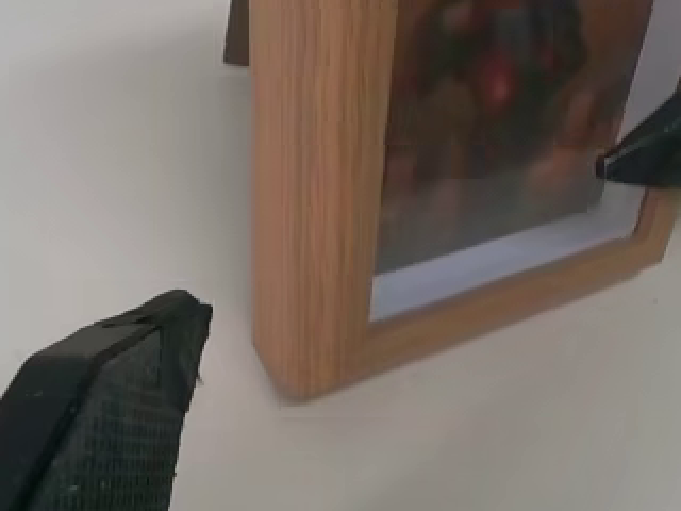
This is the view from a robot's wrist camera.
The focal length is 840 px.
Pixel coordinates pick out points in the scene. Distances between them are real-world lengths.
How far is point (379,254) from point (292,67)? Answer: 53 millimeters
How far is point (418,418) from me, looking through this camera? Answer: 194 millimeters
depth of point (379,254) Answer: 180 millimeters
